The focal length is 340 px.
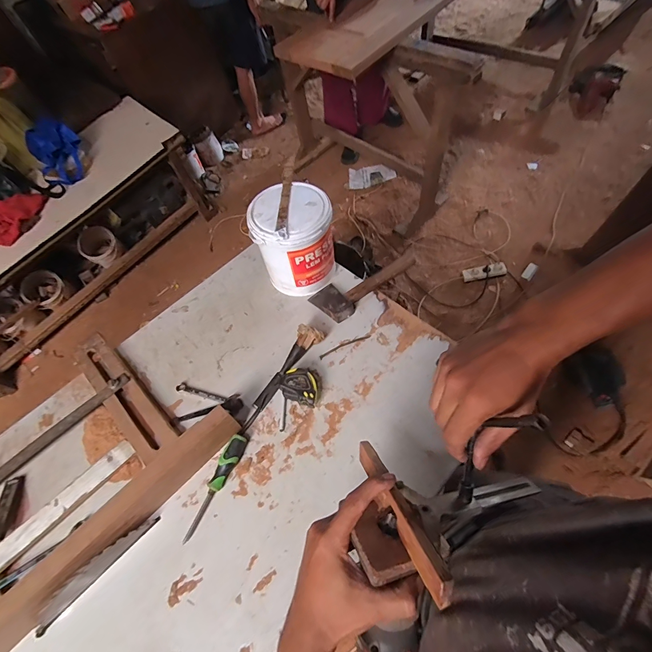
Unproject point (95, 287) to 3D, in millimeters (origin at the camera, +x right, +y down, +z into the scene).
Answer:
(-1255, -209, 1864)

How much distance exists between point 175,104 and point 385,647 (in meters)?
2.60

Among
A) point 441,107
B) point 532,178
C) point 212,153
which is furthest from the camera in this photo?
point 212,153

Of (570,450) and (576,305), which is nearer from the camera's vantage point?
(576,305)

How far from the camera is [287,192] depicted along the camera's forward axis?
757 mm

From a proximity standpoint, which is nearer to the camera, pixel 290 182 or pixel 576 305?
pixel 576 305

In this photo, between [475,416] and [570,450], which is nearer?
[475,416]

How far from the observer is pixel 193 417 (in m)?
0.72

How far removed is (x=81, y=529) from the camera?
0.57 m

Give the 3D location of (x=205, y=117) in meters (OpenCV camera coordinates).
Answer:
(-0.800, -1.383, 2.273)

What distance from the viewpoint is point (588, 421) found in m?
1.25

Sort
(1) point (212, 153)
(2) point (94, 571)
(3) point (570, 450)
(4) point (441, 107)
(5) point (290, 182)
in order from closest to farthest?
(2) point (94, 571) < (5) point (290, 182) < (3) point (570, 450) < (4) point (441, 107) < (1) point (212, 153)

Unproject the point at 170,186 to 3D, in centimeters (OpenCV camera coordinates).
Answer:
(-90.3, -81.1, 199.1)

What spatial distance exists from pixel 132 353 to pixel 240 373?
274 millimetres

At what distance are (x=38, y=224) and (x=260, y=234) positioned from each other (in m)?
1.41

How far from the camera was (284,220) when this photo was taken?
0.71 meters

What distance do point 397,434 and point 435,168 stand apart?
1.42 metres

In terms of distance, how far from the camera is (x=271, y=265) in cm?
79.5

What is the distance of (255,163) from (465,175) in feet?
4.49

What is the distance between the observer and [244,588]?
55.4 centimetres

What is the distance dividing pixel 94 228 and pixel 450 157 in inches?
81.91

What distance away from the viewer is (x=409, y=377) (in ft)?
2.38

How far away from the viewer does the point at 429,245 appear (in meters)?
1.82
